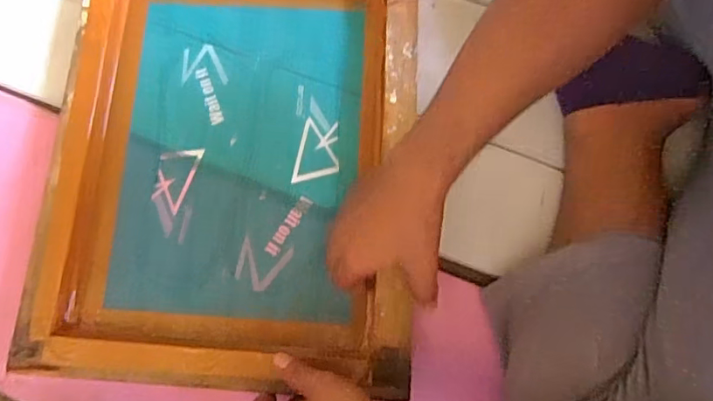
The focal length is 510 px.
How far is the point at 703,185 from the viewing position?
502 millimetres

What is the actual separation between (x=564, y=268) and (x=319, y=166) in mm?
261

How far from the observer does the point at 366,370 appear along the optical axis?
0.492 m

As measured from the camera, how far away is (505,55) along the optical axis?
1.333 ft

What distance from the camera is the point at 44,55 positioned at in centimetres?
53.6

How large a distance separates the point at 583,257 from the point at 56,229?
0.518 meters

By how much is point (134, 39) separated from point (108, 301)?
28.3 centimetres

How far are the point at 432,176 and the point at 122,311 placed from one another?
327mm

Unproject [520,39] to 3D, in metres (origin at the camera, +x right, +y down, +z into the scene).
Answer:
(0.124, -0.124, 0.399)

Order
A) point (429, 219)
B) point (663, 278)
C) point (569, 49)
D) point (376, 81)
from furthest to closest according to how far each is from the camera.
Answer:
1. point (376, 81)
2. point (663, 278)
3. point (429, 219)
4. point (569, 49)

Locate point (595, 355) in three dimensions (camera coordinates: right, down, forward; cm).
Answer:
(21.1, 13.6, 49.7)

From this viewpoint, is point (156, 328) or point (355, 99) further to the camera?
point (355, 99)

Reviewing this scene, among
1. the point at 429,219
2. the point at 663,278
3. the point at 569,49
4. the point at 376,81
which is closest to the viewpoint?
the point at 569,49

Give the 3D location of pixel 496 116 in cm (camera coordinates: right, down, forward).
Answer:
(11.1, -6.9, 42.4)

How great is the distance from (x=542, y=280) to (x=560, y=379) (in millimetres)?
89

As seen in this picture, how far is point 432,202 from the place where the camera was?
436mm

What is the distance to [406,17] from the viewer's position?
54.8 cm

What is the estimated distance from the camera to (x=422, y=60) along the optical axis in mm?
611

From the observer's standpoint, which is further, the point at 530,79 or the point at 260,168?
the point at 260,168

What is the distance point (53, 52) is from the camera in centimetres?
53.7

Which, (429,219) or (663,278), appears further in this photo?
(663,278)

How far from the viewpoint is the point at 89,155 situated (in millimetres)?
506

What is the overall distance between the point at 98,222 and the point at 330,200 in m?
0.241
